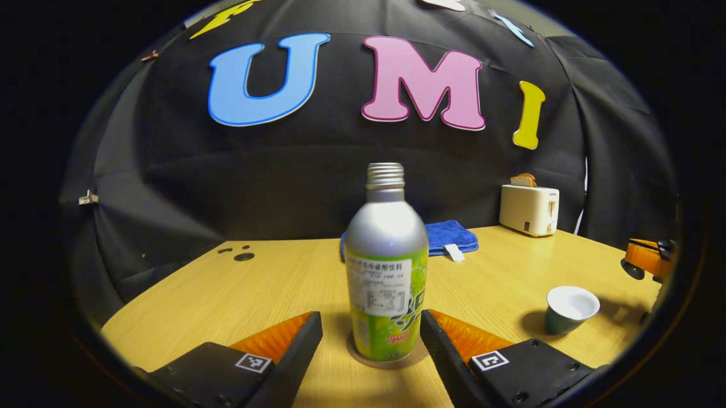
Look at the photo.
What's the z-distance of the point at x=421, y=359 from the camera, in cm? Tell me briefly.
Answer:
14.2 cm or so.
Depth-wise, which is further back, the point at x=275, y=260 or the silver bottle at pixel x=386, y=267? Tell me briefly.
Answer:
I'd go with the point at x=275, y=260.
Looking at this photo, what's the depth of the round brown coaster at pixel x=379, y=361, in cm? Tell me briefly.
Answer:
It's about 13.8 cm away.
